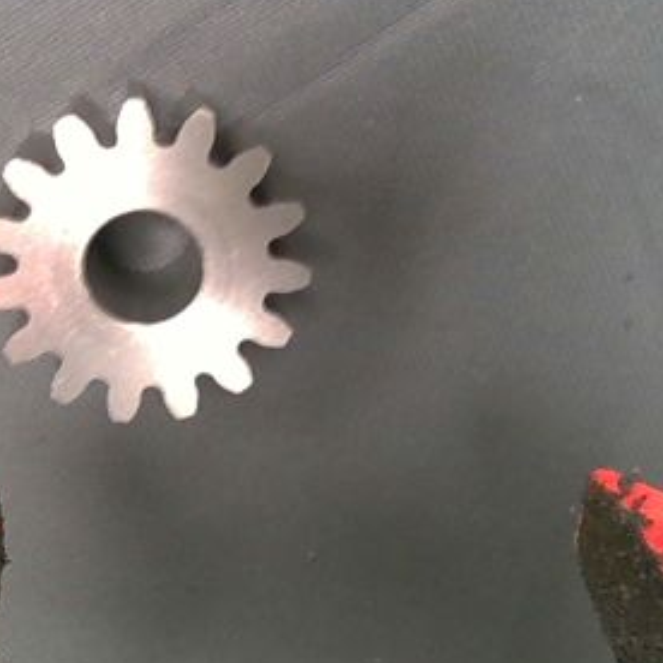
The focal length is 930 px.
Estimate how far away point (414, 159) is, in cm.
13.8
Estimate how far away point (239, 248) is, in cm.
11.6
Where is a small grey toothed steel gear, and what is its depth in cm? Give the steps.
Position in the image: (133, 176)
Endpoints: (129, 99), (151, 384)
Size in pixels = sqrt((151 - 129)^2 + (384 - 99)^2) = 286 px
True size ≈ 3.6 cm
Depth = focal length * true size / size in pixels = 930 * 3.6 / 286 = 11.7 cm
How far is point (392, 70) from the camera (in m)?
0.13
